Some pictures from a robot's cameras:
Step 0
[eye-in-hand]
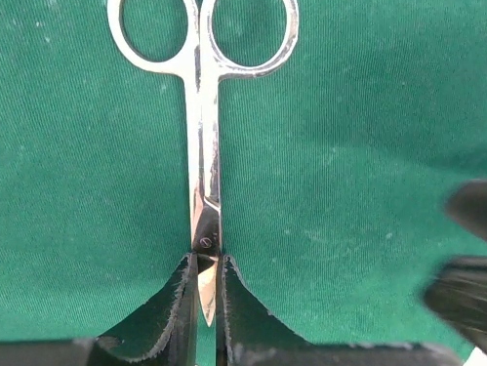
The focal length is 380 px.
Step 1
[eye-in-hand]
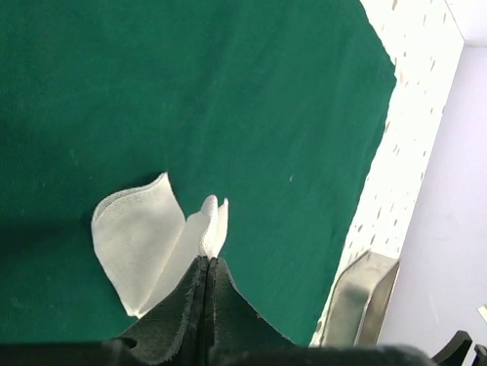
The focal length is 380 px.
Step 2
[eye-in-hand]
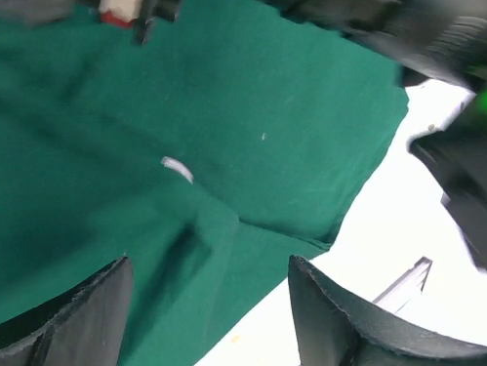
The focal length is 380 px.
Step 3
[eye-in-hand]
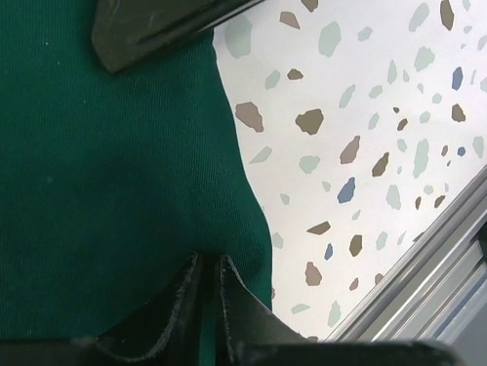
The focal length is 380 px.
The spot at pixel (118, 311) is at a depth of 15.2cm.
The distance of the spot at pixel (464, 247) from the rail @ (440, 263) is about 3.1cm.
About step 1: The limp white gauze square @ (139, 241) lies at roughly 17.5cm from the camera.
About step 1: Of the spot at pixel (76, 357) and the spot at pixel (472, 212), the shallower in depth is the spot at pixel (76, 357).
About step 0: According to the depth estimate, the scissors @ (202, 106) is 12.1cm from the camera.
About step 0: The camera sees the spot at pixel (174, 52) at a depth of 11.5cm.
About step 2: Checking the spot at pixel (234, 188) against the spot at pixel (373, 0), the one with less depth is the spot at pixel (373, 0).
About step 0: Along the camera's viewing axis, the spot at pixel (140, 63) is 11.3cm out.
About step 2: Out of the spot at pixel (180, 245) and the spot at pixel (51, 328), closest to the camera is the spot at pixel (51, 328).
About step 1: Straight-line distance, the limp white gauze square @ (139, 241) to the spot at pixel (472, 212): 79.0cm.
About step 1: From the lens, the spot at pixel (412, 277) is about 84.8cm away.
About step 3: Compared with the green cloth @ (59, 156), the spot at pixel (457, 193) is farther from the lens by 17.5cm.
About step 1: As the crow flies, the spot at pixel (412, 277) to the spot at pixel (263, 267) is 67.7cm.
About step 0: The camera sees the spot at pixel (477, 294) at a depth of 7.8cm.
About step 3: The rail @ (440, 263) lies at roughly 32.1cm from the camera.
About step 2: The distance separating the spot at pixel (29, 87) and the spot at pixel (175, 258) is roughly 10.4cm.
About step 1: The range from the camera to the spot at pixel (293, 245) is 32.9cm.
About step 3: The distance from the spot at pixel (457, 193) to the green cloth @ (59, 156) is 29.7cm.
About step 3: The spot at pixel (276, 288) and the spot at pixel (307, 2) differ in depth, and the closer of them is the spot at pixel (307, 2).
